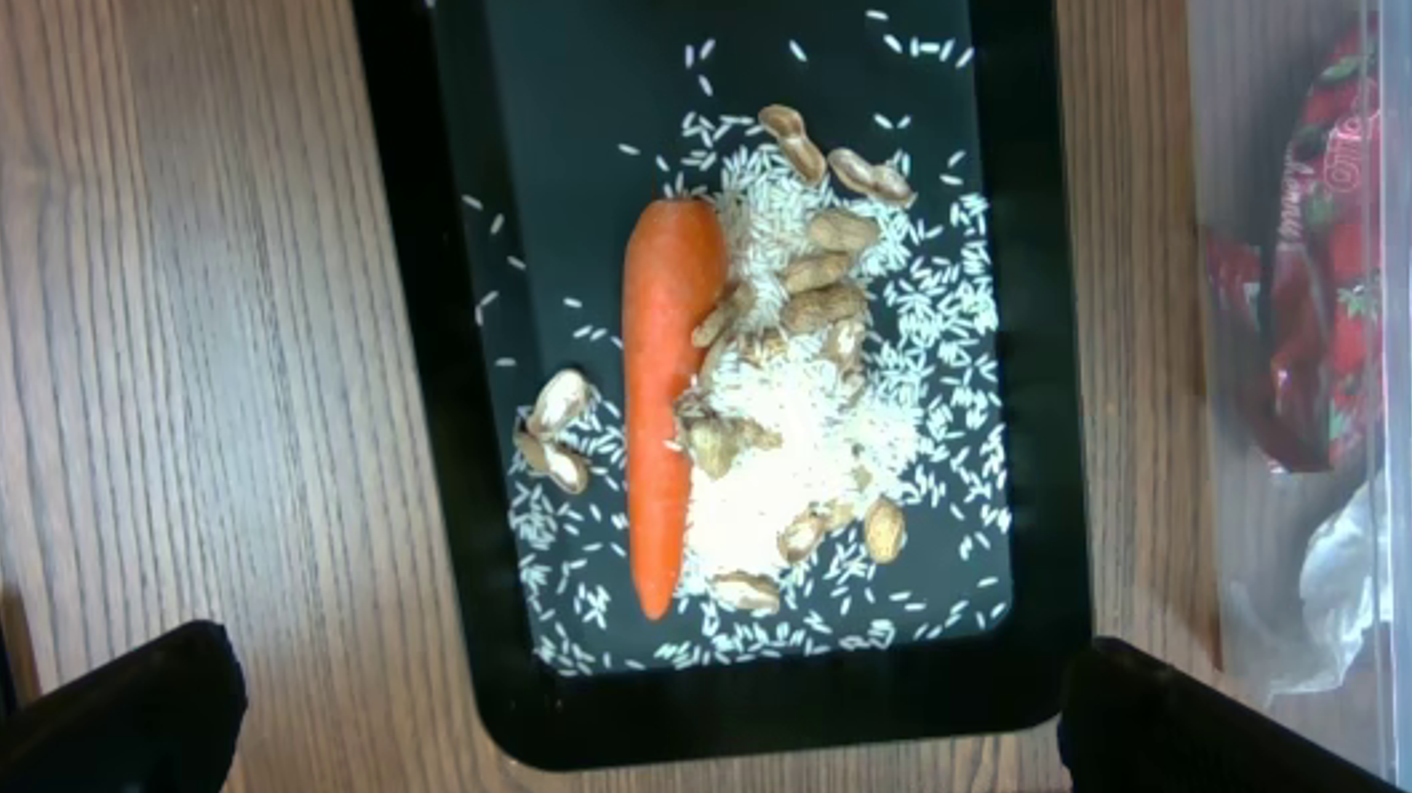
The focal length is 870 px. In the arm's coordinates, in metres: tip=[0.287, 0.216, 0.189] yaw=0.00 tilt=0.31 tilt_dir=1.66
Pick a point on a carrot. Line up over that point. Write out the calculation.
Carrot: pixel (679, 252)
Where the gripper would land: (667, 398)
Gap right in the image ≈ 0.003 m
Gap up in the image ≈ 0.044 m
Image right, in the arm's axes = (cos(yaw), sin(yaw)) = (cos(0.00), sin(0.00)) = (1.000, 0.000)
Image up, in the arm's axes = (-sin(yaw), cos(yaw)) = (0.000, 1.000)
Move = gap right × image right + gap up × image up = 0.003 × (1.000, 0.000) + 0.044 × (0.000, 1.000) = (0.003, 0.044) m
Goal = tip + move = (0.287, 0.216) + (0.003, 0.044) = (0.290, 0.260) m
Distance to move = √(0.003² + 0.044²) = 0.044 m
Already lined up (within 0.02 m)? 0.044 ≥ 0.02, so no
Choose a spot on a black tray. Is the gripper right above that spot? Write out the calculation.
Black tray: pixel (967, 684)
Where the gripper would land: (667, 398)
Gap right in the image ≈ 0.103 m
Gap up in the image ≈ -0.101 m
Image right, in the arm's axes = (cos(yaw), sin(yaw)) = (cos(0.00), sin(0.00)) = (1.000, 0.000)
Image up, in the arm's axes = (-sin(yaw), cos(yaw)) = (0.000, 1.000)
Move = gap right × image right + gap up × image up = 0.103 × (1.000, 0.000) + (-0.101) × (0.000, 1.000) = (0.103, -0.101) m
Goal = tip + move = (0.287, 0.216) + (0.103, -0.101) = (0.390, 0.115) m
Distance to move = √(0.103² + (-0.101)²) = 0.144 m
Lined up (within 0.02 m)? 0.144 ≥ 0.02, so no
